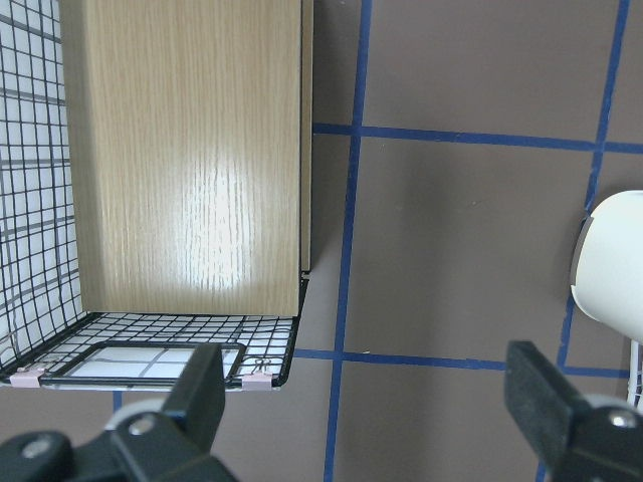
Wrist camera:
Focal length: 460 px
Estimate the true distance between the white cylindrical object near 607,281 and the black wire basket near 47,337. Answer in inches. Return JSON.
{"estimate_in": 20}
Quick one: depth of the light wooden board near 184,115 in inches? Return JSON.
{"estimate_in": 15}
